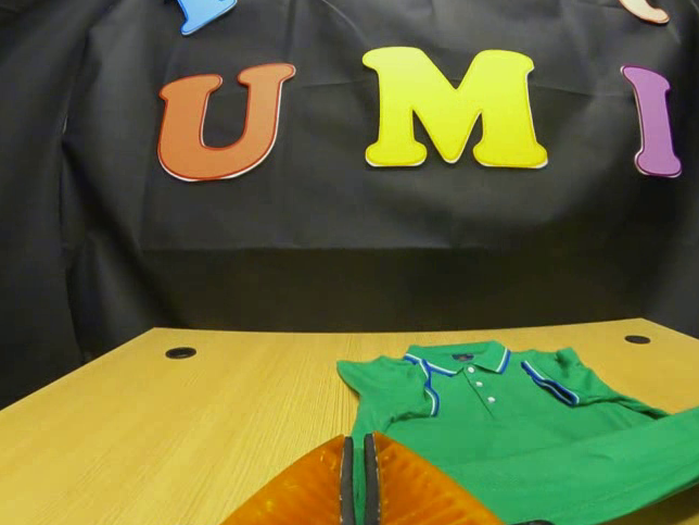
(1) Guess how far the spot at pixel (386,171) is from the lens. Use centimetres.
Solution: It's about 59.1 cm away.
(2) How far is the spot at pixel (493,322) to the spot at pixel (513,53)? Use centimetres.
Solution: Estimated: 62.6 cm.
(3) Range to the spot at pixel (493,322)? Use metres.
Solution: Looks like 0.613 m.
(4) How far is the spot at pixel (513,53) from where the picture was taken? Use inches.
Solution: About 20.9 in from the camera.
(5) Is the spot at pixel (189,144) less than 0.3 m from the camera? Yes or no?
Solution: no
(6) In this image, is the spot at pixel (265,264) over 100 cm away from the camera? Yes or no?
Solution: no
